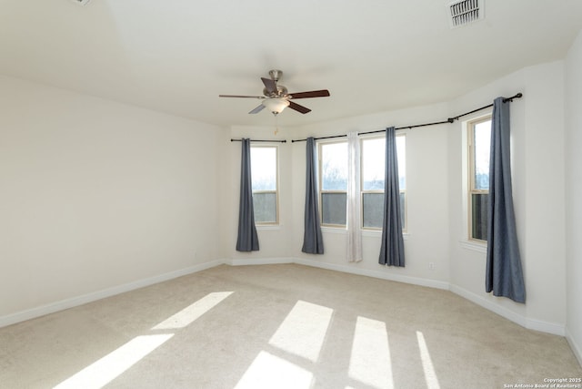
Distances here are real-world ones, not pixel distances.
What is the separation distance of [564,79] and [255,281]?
14.5 ft

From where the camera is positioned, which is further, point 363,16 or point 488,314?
point 488,314

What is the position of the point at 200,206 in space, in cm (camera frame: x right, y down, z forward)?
(-169, 22, 534)

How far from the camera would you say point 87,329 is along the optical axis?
2.98m

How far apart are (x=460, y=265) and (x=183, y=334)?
11.7ft

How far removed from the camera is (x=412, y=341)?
271cm

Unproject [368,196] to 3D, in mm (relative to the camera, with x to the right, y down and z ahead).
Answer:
(1332, 31, 4906)

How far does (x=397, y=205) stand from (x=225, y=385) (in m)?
3.35

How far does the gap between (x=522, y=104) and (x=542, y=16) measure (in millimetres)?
1070

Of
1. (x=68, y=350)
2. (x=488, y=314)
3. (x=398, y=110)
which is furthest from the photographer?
(x=398, y=110)

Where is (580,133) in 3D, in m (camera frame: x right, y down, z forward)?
(2.41, -0.51, 2.39)

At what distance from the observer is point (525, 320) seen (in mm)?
2957

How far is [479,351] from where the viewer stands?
8.28ft

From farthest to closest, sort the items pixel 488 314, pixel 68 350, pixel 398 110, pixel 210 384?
pixel 398 110, pixel 488 314, pixel 68 350, pixel 210 384

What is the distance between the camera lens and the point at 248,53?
8.72 feet

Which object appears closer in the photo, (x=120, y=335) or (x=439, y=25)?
(x=439, y=25)

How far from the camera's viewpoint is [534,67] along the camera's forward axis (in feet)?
9.55

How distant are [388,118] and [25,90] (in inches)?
189

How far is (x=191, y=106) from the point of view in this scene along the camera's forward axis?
4.32 metres

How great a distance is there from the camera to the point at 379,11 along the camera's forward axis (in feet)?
6.79

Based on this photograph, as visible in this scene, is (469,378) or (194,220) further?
(194,220)

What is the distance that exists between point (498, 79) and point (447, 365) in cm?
307

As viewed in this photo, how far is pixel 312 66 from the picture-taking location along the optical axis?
295cm
